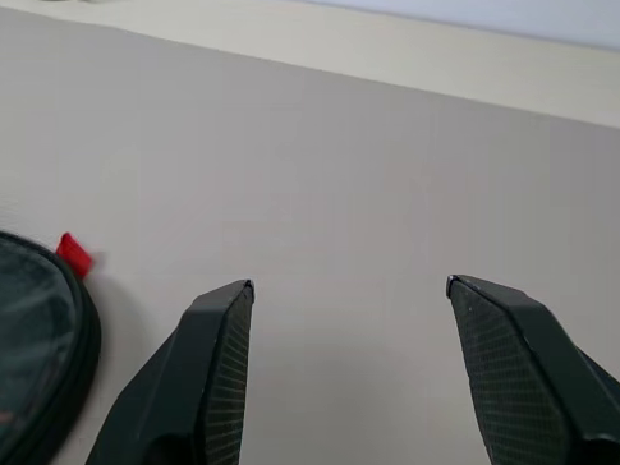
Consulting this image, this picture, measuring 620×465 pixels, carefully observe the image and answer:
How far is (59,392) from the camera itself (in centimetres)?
19.3

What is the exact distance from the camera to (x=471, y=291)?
0.092 meters

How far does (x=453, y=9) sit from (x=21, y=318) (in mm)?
542

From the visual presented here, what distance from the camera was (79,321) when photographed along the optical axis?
0.717 ft

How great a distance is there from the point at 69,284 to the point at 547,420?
0.731 feet

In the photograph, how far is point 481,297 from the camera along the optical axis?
0.086 m

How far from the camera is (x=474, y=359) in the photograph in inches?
3.58

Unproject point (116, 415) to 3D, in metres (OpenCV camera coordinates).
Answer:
(-0.025, 0.023, 0.063)

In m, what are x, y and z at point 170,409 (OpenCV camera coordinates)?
(-0.017, 0.022, 0.061)

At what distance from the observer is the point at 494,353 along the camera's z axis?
80 millimetres

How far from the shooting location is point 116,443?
0.059 metres

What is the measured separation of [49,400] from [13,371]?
0.028m

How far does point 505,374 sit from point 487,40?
0.568m

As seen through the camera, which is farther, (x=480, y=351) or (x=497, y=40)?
(x=497, y=40)

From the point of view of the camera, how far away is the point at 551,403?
63 mm

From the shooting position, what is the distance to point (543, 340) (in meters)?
0.071

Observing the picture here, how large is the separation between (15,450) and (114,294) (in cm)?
8.9

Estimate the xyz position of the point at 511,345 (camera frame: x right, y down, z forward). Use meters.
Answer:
(0.029, 0.016, 0.073)

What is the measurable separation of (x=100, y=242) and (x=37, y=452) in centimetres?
12.5
